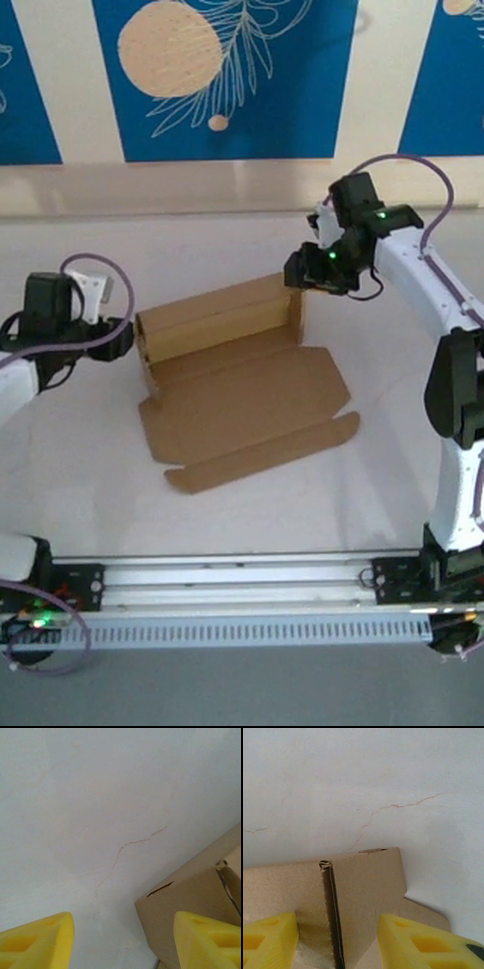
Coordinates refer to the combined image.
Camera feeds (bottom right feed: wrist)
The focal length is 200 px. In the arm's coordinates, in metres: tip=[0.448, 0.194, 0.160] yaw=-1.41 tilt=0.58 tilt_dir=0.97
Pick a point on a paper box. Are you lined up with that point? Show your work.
Paper box: at (249, 886)
Spot straight below the gripper: (339, 920)
Gap right in the picture: about -0.060 m
Gap up in the picture: about 0.010 m
Picture right, in the arm's axes = (cos(yaw), sin(yaw)) = (cos(-1.41), sin(-1.41)) = (0.160, -0.987)
Picture up, in the arm's axes = (-sin(yaw), cos(yaw)) = (0.987, 0.160)
Move = gap right * picture right + gap up * picture up = -0.060 * (0.160, -0.987) + 0.010 * (0.987, 0.160) = (0.000, 0.061) m
New position = tip + move = (0.448, 0.194) + (0.000, 0.061) = (0.448, 0.255) m
Length of the move = sqrt(0.000^2 + 0.061^2) = 0.061 m
Lined up (within 0.02 m)? 0.061 >= 0.02, so no
